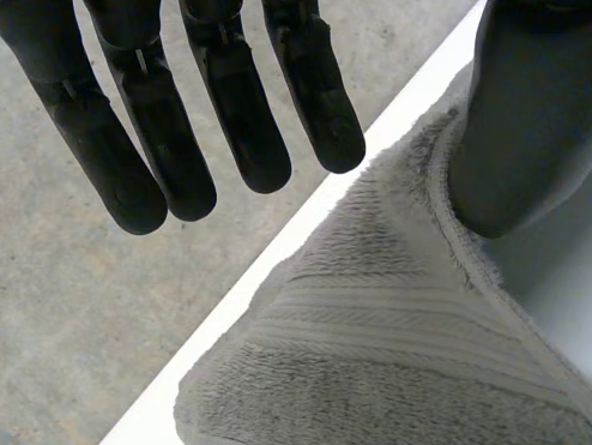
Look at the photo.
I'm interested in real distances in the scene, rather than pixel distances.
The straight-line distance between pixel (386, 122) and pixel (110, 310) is 43.0 centimeters.
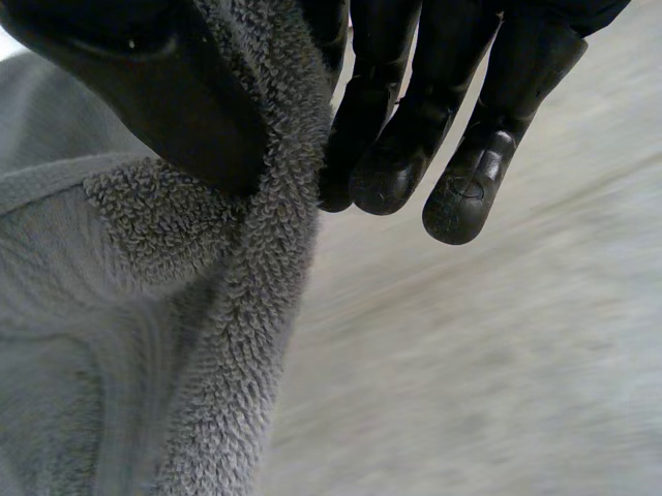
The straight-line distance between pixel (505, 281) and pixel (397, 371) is 19.0 centimeters.
